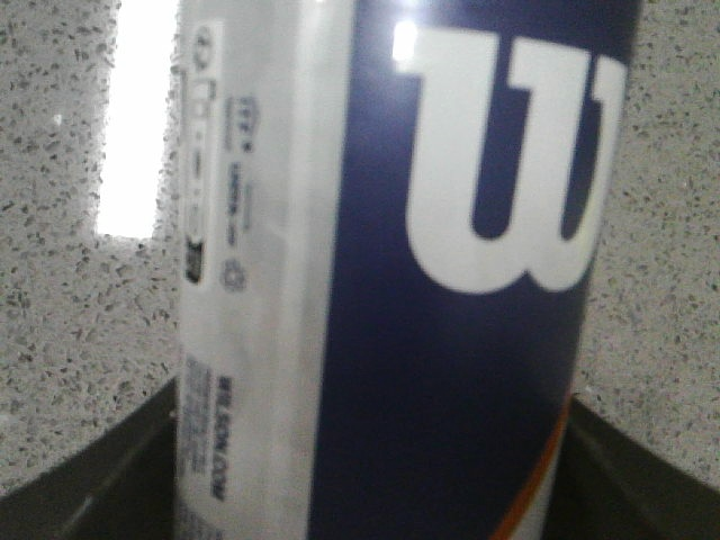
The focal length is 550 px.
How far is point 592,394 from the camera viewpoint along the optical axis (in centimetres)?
19.1

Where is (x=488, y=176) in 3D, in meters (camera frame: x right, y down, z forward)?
(0.015, -0.009, 0.065)

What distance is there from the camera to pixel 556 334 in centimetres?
7.4

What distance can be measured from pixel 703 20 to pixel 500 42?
163mm

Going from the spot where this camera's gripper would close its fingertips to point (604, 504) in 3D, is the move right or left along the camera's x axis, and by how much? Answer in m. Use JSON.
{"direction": "right", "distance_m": 0.027}

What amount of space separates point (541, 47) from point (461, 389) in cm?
4.1

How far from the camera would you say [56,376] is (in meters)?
0.161

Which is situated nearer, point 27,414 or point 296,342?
point 296,342

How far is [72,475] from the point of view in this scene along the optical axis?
68 mm

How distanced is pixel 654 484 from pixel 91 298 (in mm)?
146

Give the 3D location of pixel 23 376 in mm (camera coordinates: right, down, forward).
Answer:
(-95, 34, 159)

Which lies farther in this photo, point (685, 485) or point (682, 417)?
point (682, 417)

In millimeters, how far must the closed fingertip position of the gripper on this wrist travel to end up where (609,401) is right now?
114

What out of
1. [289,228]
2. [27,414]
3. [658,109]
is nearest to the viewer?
[289,228]

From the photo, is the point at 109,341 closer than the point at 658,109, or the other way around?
the point at 109,341

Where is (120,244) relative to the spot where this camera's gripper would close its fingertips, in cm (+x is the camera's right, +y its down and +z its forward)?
(-7.0, -3.5, 4.3)

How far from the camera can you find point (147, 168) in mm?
158

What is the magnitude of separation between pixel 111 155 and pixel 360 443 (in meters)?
0.125

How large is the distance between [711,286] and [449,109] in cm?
17.5

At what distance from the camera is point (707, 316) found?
19.5 cm

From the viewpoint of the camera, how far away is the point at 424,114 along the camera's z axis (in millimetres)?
61

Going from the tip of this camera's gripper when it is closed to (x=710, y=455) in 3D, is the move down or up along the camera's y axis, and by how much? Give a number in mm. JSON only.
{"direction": "down", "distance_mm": 40}

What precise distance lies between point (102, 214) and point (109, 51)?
0.045 meters

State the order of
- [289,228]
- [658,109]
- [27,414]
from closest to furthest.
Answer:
[289,228]
[27,414]
[658,109]

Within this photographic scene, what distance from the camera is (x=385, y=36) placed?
59 millimetres

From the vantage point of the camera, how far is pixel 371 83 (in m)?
0.060

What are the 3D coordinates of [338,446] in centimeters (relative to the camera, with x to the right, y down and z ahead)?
(-0.2, 2.2, 6.6)
